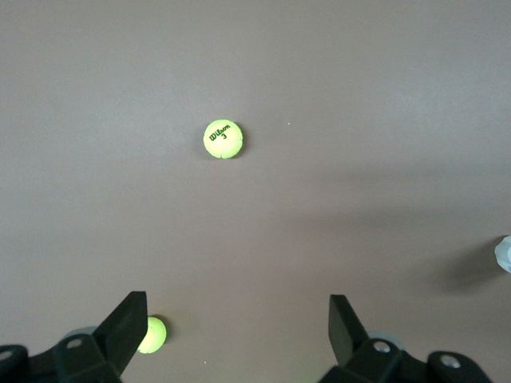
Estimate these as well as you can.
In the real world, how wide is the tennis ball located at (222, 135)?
6.6 cm

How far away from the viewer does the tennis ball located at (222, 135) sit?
52.5 cm

